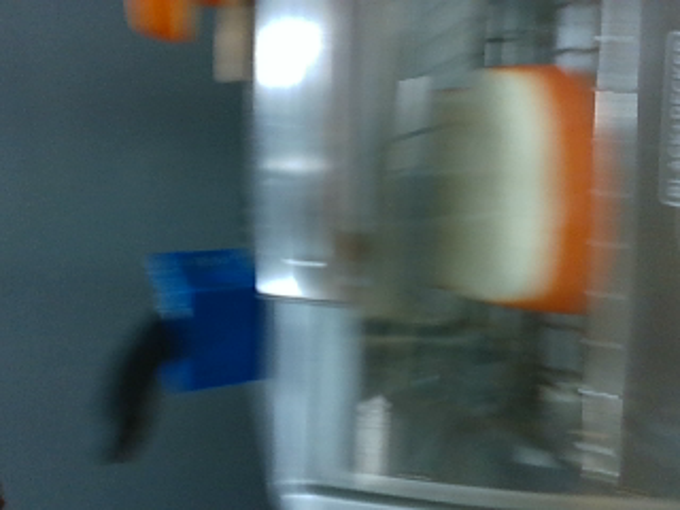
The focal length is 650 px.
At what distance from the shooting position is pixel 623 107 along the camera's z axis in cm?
23.4

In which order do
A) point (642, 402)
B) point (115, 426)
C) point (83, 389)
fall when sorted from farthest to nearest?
point (83, 389) → point (642, 402) → point (115, 426)

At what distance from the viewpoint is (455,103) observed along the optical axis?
320mm

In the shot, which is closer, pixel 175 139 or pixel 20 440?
pixel 175 139

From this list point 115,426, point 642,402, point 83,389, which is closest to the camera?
point 115,426

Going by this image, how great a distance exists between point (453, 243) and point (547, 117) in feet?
0.321

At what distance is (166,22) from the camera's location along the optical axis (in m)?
0.300

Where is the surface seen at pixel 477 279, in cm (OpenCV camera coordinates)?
(5.8, 1.2, 29.7)

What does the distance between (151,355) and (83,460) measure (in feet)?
1.569

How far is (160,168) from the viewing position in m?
0.584

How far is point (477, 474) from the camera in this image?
24.7cm

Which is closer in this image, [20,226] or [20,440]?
[20,226]

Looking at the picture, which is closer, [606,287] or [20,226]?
[606,287]

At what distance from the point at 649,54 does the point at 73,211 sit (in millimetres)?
500

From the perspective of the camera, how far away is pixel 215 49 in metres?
0.568

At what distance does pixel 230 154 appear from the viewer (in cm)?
58.9

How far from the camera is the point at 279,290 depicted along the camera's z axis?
0.188 meters

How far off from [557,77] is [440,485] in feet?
0.515

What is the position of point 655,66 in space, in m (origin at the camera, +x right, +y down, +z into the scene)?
(0.110, -0.067, 0.236)

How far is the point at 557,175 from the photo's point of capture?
237 millimetres

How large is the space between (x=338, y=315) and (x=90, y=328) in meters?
0.458

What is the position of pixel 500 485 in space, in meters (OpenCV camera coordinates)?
(0.055, 0.085, 0.241)

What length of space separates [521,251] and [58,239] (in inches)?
18.54
